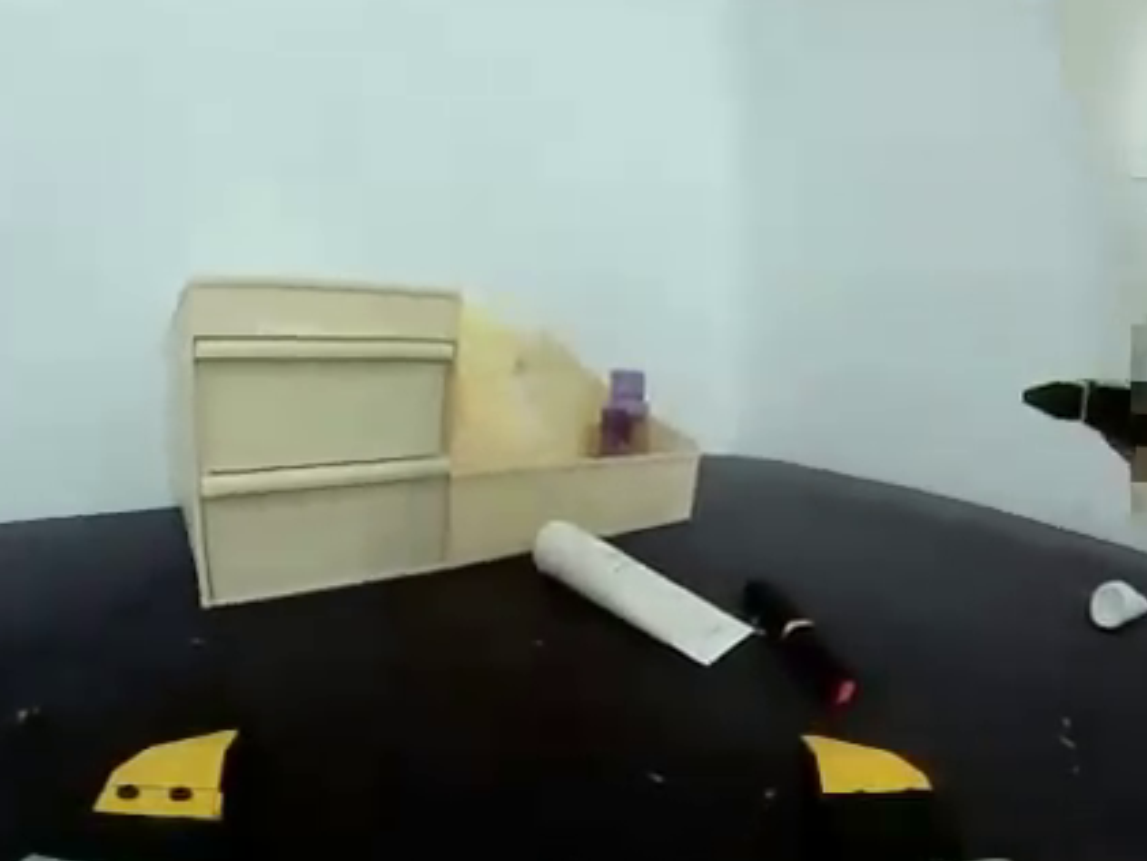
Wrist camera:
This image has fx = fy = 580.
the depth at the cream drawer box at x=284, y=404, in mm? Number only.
243

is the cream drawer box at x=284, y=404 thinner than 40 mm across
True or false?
False.

